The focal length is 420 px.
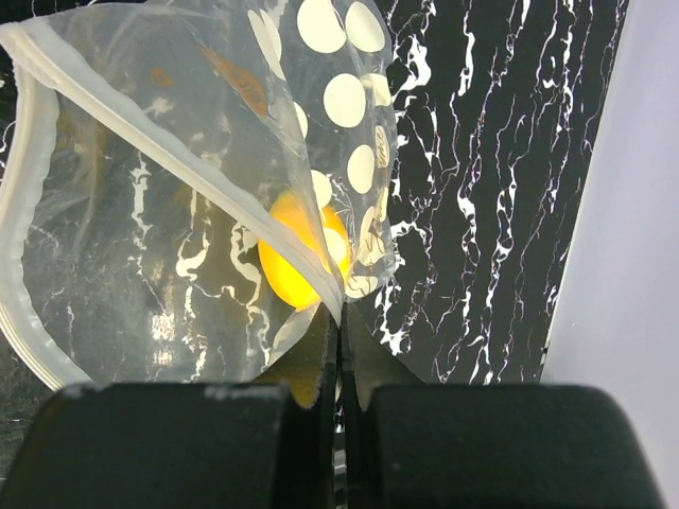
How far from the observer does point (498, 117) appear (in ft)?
1.304

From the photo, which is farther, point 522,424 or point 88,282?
point 88,282

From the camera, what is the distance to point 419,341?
432mm

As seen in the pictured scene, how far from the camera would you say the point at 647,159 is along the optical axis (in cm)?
48.1

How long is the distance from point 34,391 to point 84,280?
0.084 metres

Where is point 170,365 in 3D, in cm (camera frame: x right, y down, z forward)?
(-13.4, 8.2, 32.0)

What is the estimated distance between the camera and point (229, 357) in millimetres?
339

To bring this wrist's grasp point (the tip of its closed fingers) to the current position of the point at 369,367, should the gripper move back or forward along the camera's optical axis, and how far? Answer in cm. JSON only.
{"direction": "back", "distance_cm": 6.1}

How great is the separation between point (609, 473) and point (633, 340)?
1.928 feet

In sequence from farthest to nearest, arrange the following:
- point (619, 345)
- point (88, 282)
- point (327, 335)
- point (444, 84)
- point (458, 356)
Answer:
point (619, 345) → point (458, 356) → point (444, 84) → point (88, 282) → point (327, 335)

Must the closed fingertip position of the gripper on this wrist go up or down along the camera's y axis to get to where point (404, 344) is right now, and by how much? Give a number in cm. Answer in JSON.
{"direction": "down", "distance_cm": 6.7}

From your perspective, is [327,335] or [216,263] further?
[216,263]

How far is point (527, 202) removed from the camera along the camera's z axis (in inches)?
17.63

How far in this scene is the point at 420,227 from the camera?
0.391 m

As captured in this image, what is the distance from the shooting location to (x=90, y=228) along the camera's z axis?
27.3 cm

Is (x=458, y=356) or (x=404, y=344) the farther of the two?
(x=458, y=356)

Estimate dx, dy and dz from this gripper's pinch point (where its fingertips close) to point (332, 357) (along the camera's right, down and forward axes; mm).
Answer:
(-1, 3, -54)

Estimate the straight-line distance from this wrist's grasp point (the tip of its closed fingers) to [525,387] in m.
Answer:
0.116

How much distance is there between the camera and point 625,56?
45.5cm

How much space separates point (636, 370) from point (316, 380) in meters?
0.569

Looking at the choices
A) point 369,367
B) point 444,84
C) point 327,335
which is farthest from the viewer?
point 444,84

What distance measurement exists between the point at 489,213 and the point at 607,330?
0.259 metres

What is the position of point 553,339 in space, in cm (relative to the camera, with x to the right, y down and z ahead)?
(28.4, 10.9, 55.9)

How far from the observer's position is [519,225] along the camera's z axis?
45.2 cm

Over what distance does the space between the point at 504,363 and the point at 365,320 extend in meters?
0.222

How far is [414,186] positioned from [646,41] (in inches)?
13.51

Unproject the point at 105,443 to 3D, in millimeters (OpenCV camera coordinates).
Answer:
(-18, 14, 32)
